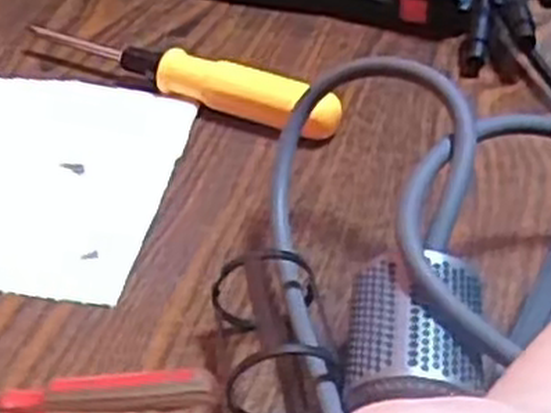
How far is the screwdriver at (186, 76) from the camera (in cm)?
41.5
